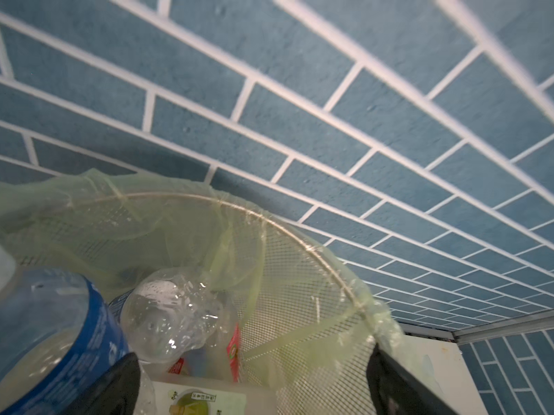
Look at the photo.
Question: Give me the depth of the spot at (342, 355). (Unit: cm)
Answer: 18.2 centimetres.

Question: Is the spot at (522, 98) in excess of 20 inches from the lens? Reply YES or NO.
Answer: NO

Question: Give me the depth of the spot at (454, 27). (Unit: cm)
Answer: About 16.5 centimetres from the camera.

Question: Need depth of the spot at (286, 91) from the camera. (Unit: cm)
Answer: 18.1 centimetres from the camera.

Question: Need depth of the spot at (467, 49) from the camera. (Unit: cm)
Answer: It's roughly 17.4 centimetres from the lens.

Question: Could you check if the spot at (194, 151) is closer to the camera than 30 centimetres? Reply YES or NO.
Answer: YES

